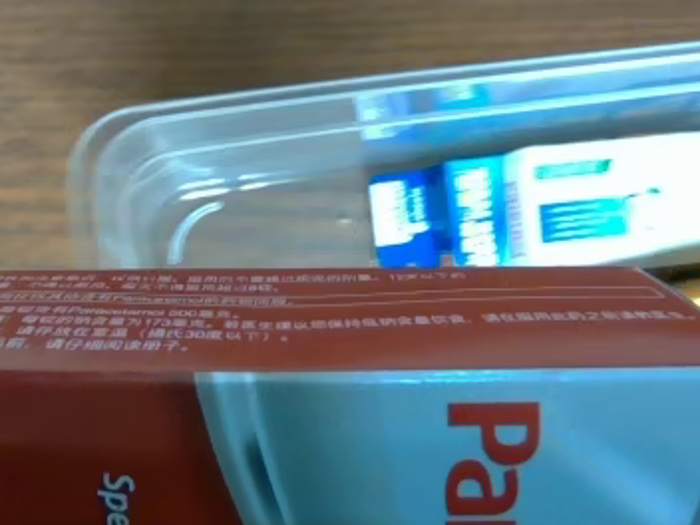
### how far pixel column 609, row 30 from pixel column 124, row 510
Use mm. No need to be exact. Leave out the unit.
319

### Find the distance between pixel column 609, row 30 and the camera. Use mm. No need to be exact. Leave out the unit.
313

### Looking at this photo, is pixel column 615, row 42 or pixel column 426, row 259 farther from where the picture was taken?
pixel column 615, row 42

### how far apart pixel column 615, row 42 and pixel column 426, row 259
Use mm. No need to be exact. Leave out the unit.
143

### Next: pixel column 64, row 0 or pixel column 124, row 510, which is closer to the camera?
pixel column 124, row 510

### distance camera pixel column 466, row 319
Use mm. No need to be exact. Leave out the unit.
68

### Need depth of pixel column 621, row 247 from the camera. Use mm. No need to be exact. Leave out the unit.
242

